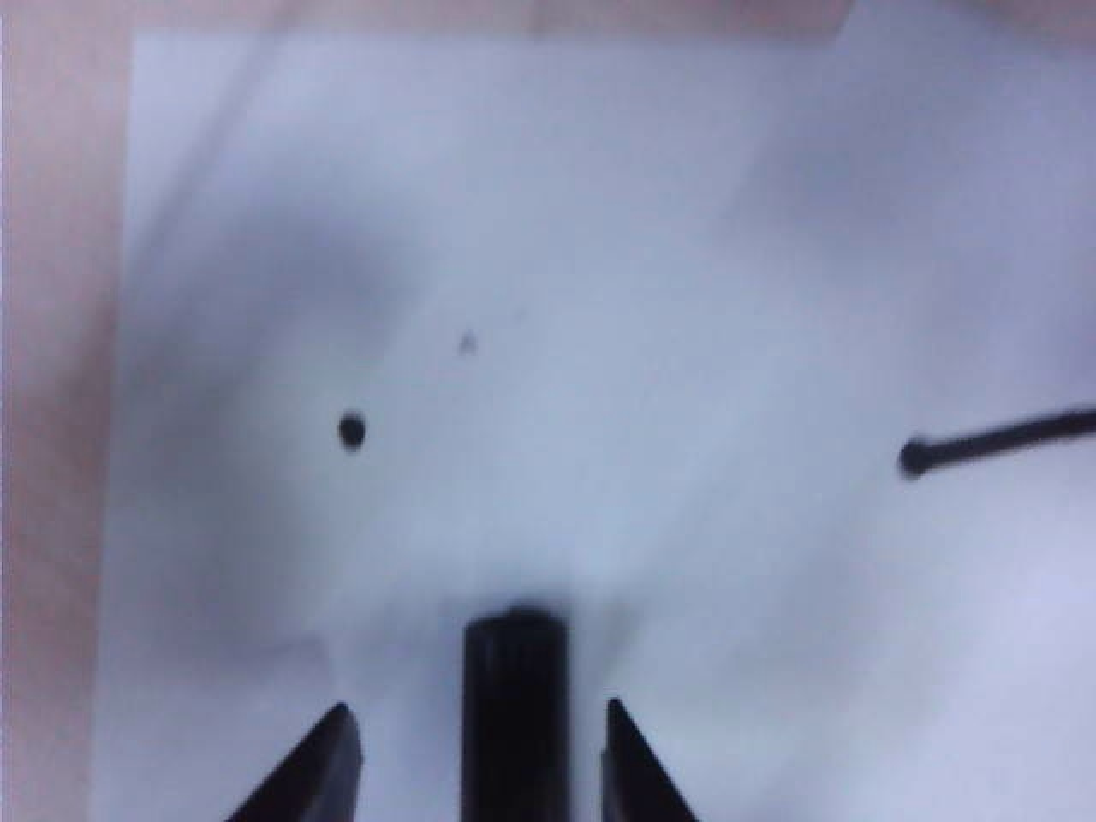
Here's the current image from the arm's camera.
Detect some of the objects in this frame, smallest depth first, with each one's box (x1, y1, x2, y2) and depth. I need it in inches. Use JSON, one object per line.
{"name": "black stick", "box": [461, 608, 570, 822], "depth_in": 4.4}
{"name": "black stick", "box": [899, 409, 1096, 478], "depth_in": 4.6}
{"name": "white paper sheet", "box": [94, 3, 1096, 822], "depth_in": 4.7}
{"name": "small black bead", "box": [339, 413, 366, 450], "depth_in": 4.9}

